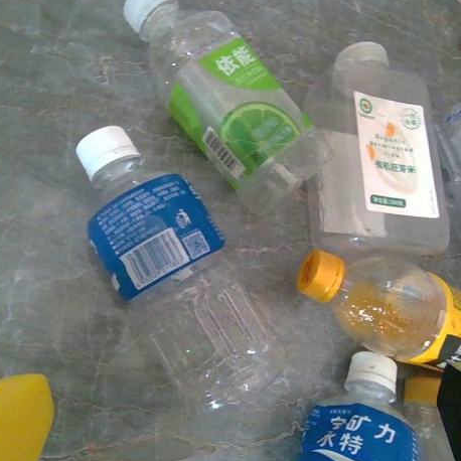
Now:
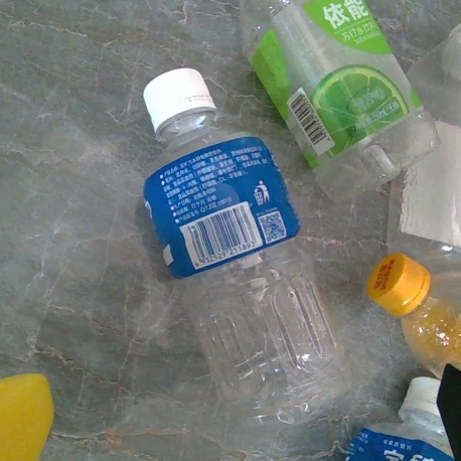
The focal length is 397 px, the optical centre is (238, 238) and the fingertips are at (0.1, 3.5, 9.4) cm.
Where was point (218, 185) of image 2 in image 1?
[146, 218]
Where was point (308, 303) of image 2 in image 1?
[237, 302]
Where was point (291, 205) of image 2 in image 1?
[212, 225]
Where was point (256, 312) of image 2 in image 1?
[193, 317]
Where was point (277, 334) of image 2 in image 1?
[213, 332]
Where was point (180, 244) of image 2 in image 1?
[122, 271]
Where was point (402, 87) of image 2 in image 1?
[292, 113]
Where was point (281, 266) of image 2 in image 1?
[209, 275]
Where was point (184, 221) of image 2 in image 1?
[122, 252]
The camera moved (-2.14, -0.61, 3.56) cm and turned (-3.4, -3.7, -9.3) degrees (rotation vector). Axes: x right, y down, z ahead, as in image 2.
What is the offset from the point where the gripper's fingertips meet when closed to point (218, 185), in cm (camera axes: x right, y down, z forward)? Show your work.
Same point in image 1: (146, 218)
Lens distortion: small
Corrected for the turn = (146, 218) rotated by (3.4, 3.7, 9.3) degrees = (178, 182)
Disparity in x = 178 − 218 = -40 px
Pixels from centre = 178 − 238 = -60 px
Depth = (focal length × move right − pixels from centre × move ahead) ÷ disparity = (397 × (-2.14) − (-60) × 3.56) ÷ (-40) = (-849.58 − (-213.6)) ÷ (-40) = -635.98 ÷ (-40) = 15.9 cm
Right of the camera = (x − centre x) × depth ÷ focal length = (218 − 238) × 15.9 ÷ 397 = -0.8 cm
Down from the camera = (y − centre y) × depth ÷ focal length = (185 − 238) × 15.9 ÷ 397 = -2.1 cm
Offset = (right, down, depth) − fingertips = (-0.8, -2.1, 15.9) − (0.1, 3.5, 9.4) = (-0.9, -5.6, 6.5) cm
If I closed now, would that point be between the fingertips? no
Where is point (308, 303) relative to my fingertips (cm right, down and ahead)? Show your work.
Same point in image 1: (237, 302)
Lens distortion: small
Corrected for the turn = (237, 302) rotated by (3.4, 3.7, 9.3) degrees = (254, 279)
Disparity in x = 254 − 308 = -54 px
Pixels from centre = 254 − 238 = 16 px
Depth = (focal length × move right − pixels from centre × move ahead) ÷ disparity = (397 × (-2.14) − 16 × 3.56) ÷ (-54) = (-849.58 − 56.96) ÷ (-54) = -906.54 ÷ (-54) = 16.8 cm
Right of the camera = (x − centre x) × depth ÷ focal length = (308 − 238) × 16.8 ÷ 397 = 3.0 cm
Down from the camera = (y − centre y) × depth ÷ focal length = (303 − 238) × 16.8 ÷ 397 = 2.8 cm
Offset = (right, down, depth) − fingertips = (3.0, 2.8, 16.8) − (0.1, 3.5, 9.4) = (2.9, -0.7, 7.4) cm
If I closed now, would that point be between the fingertips? no
